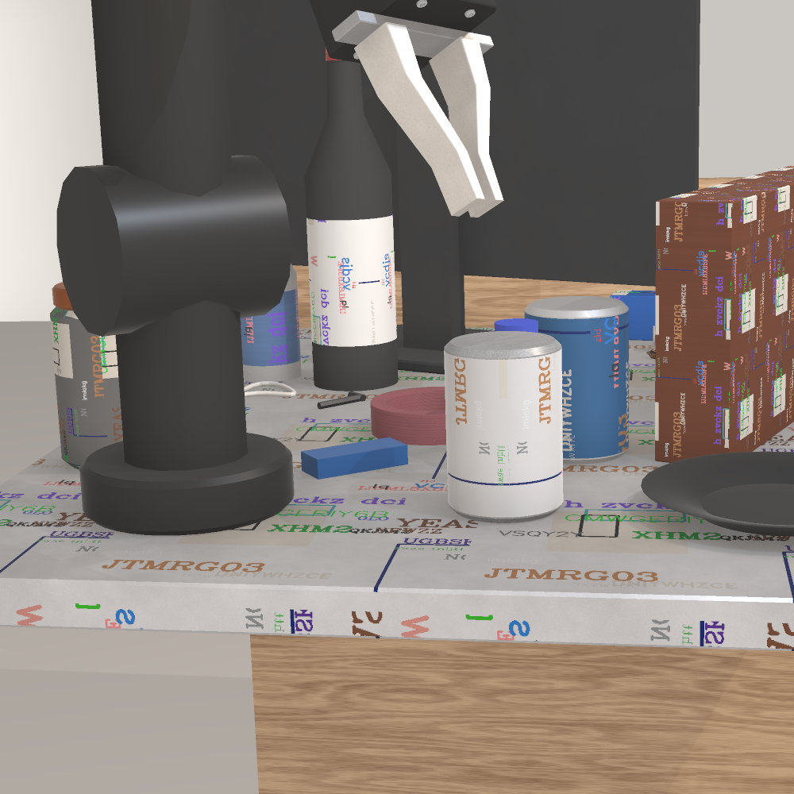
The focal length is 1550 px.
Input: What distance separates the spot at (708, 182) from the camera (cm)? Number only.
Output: 161
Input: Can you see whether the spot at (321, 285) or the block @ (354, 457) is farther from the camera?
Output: spot at (321, 285)
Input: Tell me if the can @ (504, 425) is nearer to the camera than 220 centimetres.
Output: Yes
